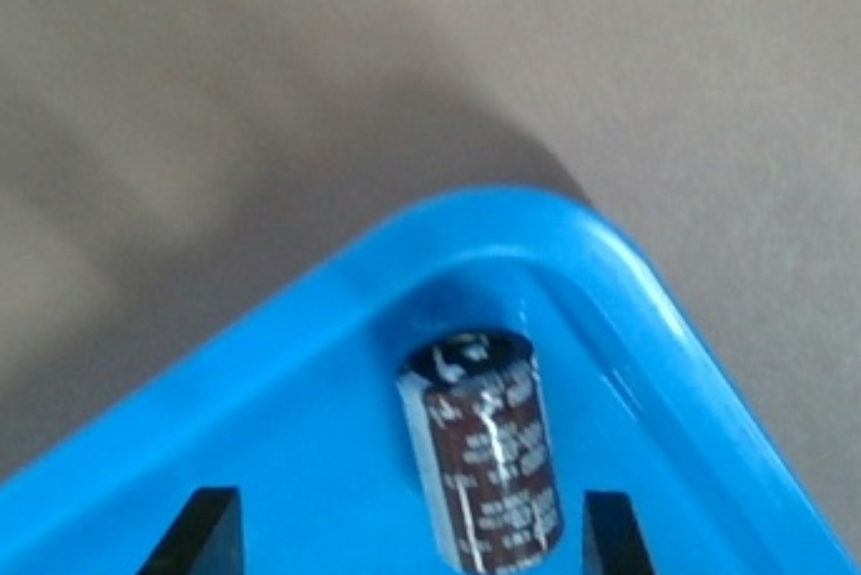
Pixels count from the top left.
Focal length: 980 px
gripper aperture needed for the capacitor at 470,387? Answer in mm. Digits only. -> 28
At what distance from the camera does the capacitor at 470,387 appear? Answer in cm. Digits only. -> 19.8
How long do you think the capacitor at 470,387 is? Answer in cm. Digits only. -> 5.2
